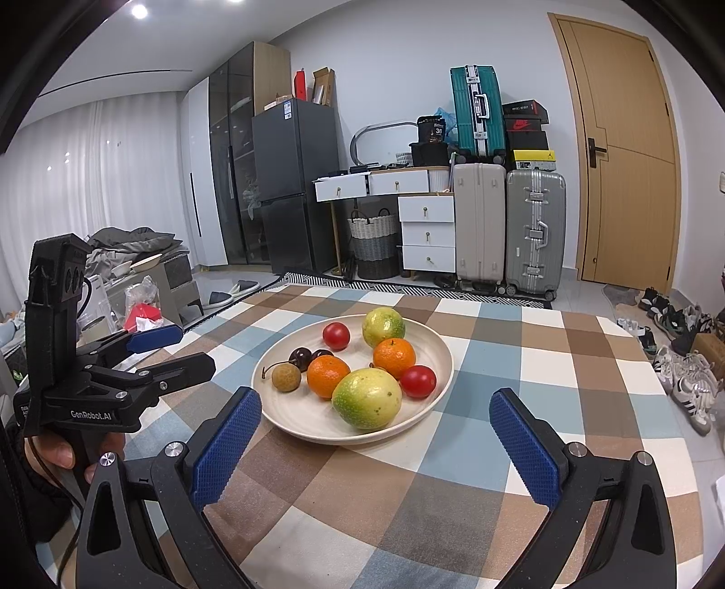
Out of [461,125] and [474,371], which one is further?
[461,125]

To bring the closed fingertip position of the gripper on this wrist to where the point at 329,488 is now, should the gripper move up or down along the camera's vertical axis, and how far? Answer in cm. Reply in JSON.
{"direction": "down", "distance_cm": 11.2}

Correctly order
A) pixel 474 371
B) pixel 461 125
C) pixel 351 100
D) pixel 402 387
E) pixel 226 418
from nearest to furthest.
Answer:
pixel 226 418
pixel 402 387
pixel 474 371
pixel 461 125
pixel 351 100

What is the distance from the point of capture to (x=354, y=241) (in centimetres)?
231.0

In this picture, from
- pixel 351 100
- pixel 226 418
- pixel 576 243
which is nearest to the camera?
pixel 226 418

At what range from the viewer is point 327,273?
2587 millimetres

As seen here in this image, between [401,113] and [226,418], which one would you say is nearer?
[226,418]

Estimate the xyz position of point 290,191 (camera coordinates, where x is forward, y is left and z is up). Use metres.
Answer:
(2.241, 0.766, 1.091)

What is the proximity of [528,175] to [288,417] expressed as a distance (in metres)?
1.862

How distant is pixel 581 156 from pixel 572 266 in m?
0.986

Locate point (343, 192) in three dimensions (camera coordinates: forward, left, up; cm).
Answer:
(208.7, 26.2, 97.5)

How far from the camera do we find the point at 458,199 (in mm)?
1734

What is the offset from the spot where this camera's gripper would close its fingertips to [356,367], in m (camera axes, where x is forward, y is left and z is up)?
(0.225, 0.026, -0.033)

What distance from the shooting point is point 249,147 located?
2370 mm

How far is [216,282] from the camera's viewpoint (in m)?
2.855

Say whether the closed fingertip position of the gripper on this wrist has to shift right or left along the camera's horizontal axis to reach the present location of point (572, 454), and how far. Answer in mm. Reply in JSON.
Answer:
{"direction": "right", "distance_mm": 58}

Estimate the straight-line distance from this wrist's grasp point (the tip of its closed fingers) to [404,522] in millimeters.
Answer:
129

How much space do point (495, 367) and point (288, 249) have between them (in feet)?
8.297

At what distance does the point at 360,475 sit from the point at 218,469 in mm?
173

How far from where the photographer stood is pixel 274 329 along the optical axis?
1.561 ft

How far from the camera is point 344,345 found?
381 millimetres

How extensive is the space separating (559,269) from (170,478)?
2.032m

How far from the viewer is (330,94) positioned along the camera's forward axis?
6.930 ft

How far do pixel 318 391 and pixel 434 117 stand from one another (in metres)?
2.095

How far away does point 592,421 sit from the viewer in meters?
0.215

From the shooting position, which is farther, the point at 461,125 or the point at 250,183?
the point at 250,183

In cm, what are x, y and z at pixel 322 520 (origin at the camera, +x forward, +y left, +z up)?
(17.1, 4.2, -16.2)
